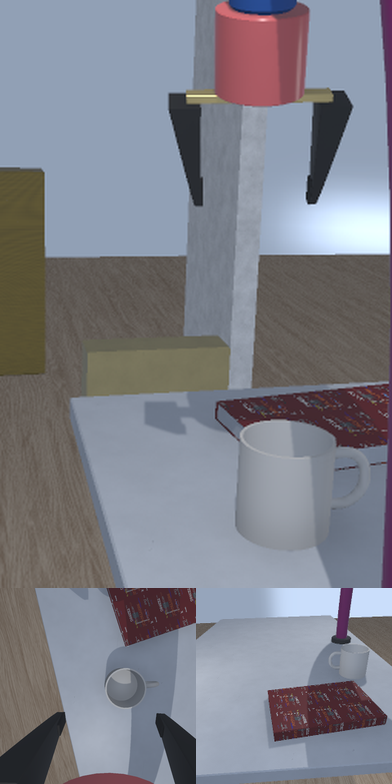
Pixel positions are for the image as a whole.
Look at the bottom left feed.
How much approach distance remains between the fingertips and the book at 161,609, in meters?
0.315 m or so.

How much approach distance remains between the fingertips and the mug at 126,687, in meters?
0.273 m or so.

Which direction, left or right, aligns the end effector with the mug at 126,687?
Should be right.

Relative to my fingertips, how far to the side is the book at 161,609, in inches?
Maybe 4.5 in to the right.

